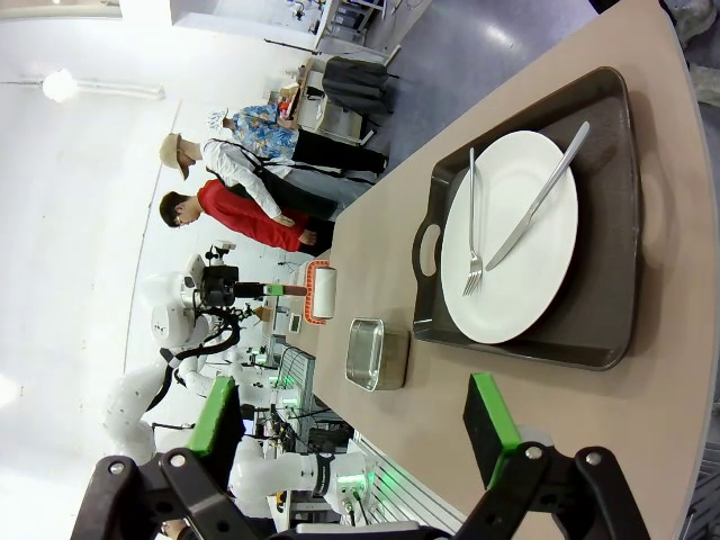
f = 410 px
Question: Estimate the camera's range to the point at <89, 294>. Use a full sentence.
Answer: The z-distance from the camera to the point at <89, 294> is 3.64 meters.

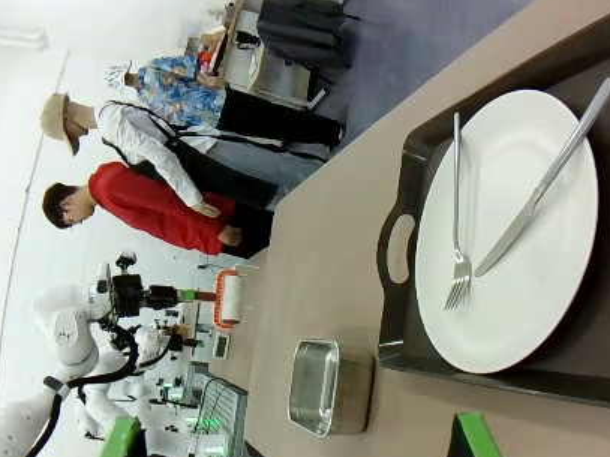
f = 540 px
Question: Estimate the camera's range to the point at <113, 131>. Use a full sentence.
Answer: The z-distance from the camera to the point at <113, 131> is 2.12 meters.

